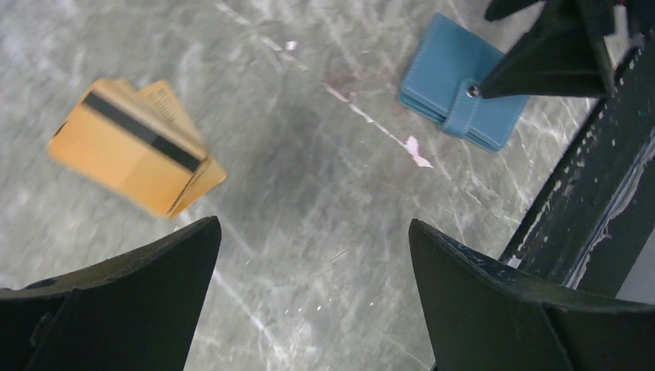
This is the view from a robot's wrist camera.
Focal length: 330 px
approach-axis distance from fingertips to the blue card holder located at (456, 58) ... 17.1 centimetres
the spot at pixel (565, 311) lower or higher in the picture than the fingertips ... lower
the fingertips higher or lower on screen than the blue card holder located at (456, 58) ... lower
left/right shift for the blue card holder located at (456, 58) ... right by 10.9 centimetres
